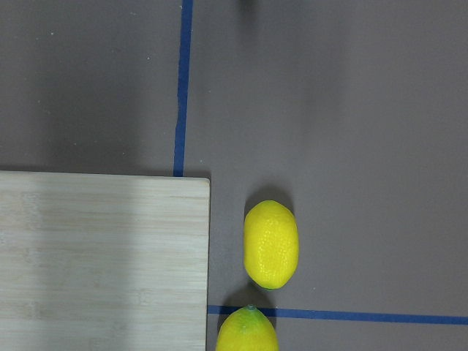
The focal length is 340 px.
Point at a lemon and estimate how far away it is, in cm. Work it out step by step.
Pixel: (247, 330)
Edge pixels: (221, 327), (273, 327)
Apparent size = 273 - 221 = 52 px
Actual size: about 5.1 cm
Depth = focal length * actual size / apparent size = 340 * 5.1 / 52 = 33.3 cm
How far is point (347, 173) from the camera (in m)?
0.342
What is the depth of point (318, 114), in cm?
33.3
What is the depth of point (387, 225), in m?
0.350
